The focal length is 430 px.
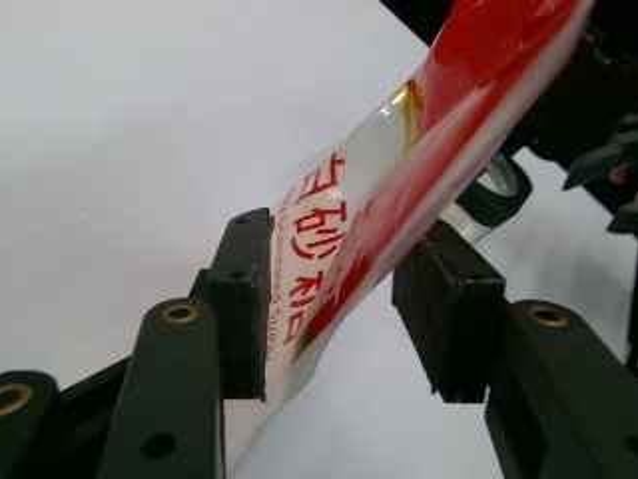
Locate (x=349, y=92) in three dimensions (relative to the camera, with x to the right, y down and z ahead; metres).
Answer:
(0.029, -0.140, 0.416)

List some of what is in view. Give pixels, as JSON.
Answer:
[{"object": "pouch", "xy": [367, 228]}]

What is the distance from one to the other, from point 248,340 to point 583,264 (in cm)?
46.6

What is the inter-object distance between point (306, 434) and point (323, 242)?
0.428 ft

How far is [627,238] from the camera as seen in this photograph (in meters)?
0.54

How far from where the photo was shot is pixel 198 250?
0.24 metres

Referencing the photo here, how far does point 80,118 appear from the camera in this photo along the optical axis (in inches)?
9.79

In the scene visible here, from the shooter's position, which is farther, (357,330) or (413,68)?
(413,68)

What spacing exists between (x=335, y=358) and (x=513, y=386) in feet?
0.59

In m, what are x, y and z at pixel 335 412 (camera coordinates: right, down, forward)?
(0.009, 0.091, 0.228)

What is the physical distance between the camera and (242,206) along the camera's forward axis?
0.27 m

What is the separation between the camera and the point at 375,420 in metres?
0.24

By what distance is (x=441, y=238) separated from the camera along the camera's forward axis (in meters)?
0.10

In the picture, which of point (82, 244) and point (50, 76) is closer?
point (82, 244)

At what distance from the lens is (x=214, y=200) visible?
0.869 ft

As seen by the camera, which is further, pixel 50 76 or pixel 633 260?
pixel 633 260

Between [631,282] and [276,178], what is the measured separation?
41.4 cm

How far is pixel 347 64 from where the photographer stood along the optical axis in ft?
1.46
